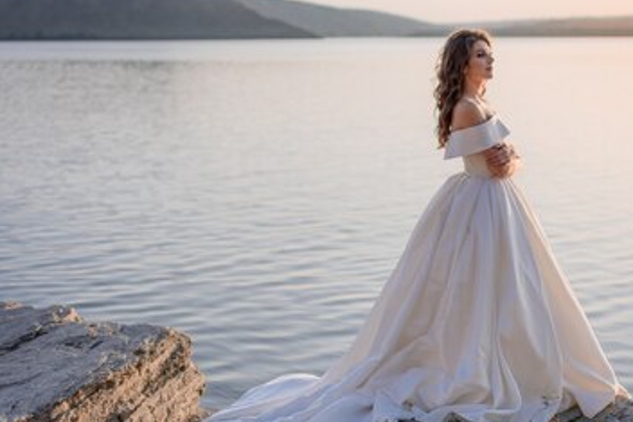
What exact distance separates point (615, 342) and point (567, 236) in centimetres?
556

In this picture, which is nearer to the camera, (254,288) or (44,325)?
(44,325)

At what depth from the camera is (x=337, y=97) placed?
50434 millimetres

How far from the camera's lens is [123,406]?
22.7 ft

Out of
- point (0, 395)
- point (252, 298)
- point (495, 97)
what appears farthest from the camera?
point (495, 97)

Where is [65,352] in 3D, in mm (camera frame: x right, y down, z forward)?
(-1678, 948, 7154)

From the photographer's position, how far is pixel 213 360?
10580 mm

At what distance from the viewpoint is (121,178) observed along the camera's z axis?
22.7 metres

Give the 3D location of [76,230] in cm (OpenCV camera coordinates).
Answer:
(-381, 31, 1687)

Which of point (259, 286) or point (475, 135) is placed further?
point (259, 286)

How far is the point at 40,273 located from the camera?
45.9ft

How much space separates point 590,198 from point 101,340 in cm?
1471

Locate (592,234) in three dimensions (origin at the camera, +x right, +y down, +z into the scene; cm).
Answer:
(437, 37, 1673)

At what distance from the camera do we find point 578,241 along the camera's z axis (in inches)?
635

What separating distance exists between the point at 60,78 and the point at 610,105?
36953 mm

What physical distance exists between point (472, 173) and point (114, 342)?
269 centimetres

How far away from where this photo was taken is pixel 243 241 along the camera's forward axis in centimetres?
1593

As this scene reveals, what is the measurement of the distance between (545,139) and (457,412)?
1011 inches

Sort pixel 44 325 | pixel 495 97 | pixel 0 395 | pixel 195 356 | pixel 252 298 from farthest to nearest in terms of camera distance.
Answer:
pixel 495 97 → pixel 252 298 → pixel 195 356 → pixel 44 325 → pixel 0 395

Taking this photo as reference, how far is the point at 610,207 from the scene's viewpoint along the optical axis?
19397 millimetres

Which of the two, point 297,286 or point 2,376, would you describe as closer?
point 2,376

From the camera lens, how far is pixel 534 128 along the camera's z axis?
34.4 m

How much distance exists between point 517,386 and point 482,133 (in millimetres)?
1600
